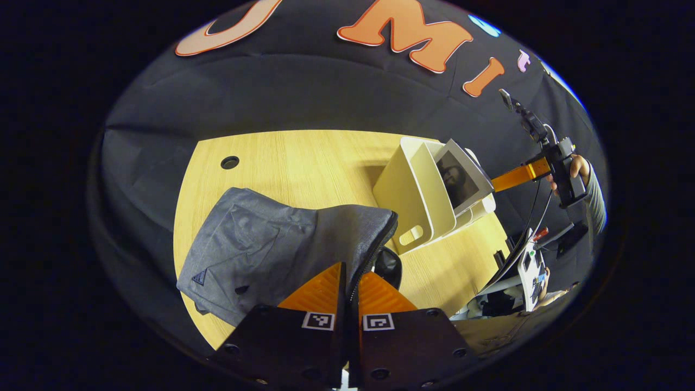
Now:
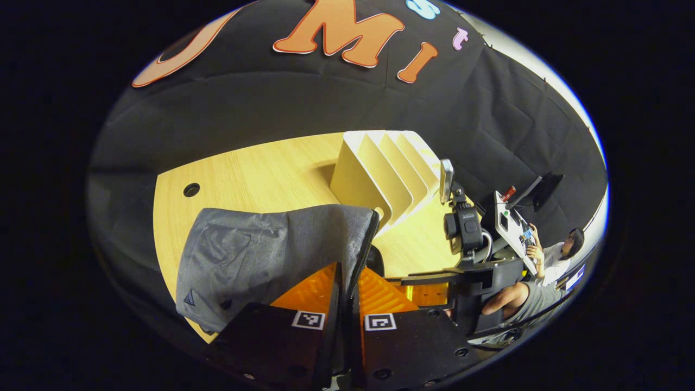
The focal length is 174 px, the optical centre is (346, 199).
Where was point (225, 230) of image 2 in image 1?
[253, 217]
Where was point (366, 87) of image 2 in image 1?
[430, 92]
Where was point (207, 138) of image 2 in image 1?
[256, 114]
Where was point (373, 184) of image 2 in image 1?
[419, 199]
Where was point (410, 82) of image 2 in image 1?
[474, 96]
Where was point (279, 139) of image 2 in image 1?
[331, 128]
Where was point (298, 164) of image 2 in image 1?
[346, 158]
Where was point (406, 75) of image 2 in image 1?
[472, 88]
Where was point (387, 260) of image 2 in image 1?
[406, 277]
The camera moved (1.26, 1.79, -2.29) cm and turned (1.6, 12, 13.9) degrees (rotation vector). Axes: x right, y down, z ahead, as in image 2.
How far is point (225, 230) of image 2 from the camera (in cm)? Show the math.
Same point in image 1: (253, 217)
Lens distortion: too large to triangulate
Estimated depth ≈ 29.4 cm
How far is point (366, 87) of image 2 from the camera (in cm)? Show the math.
Same point in image 1: (430, 92)
Lens distortion: too large to triangulate
Estimated depth ≈ 55.6 cm
